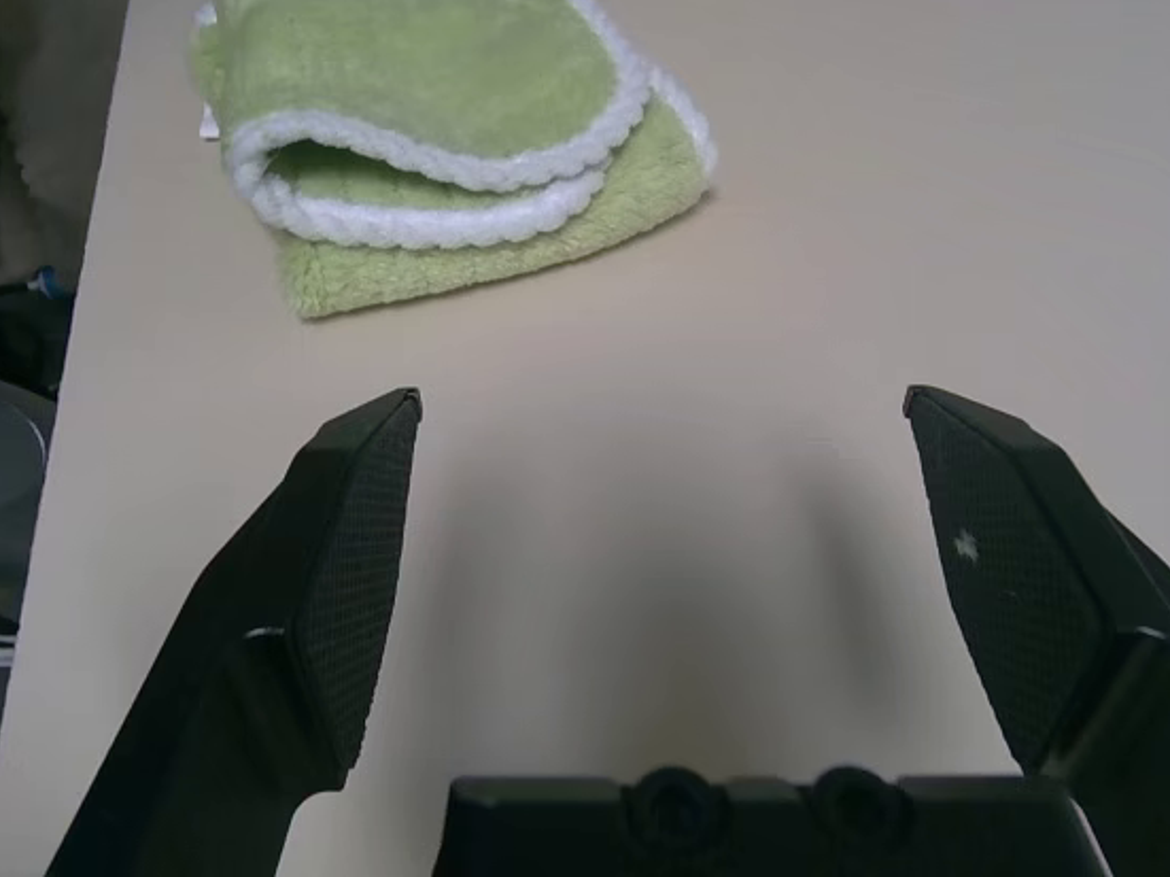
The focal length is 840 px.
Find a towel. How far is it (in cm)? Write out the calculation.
Location: (440, 124)
Opposite edges: (224, 156), (655, 67)
Apparent size = √((655 - 224)² + (156 - 67)²) = 440 px
Real size ≈ 12.3 cm
Distance = focal length · real size / apparent size = 840 · 12.3 / 440 = 23.5 cm
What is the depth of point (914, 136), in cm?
27.8
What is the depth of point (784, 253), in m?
0.24
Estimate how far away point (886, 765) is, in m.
0.16
